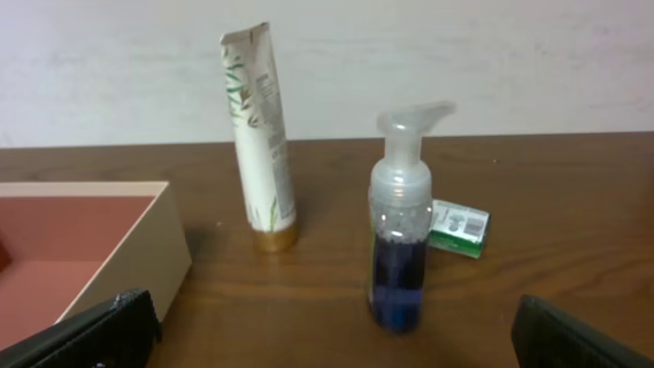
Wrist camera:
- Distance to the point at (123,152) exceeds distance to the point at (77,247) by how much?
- 241 millimeters
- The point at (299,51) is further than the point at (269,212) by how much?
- 195 millimeters
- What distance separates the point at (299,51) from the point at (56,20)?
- 349 millimeters
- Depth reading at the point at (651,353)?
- 267 millimeters
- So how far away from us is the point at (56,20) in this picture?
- 532 millimeters
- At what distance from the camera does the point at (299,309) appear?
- 313 millimeters
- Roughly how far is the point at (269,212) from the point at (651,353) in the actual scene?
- 318 millimeters
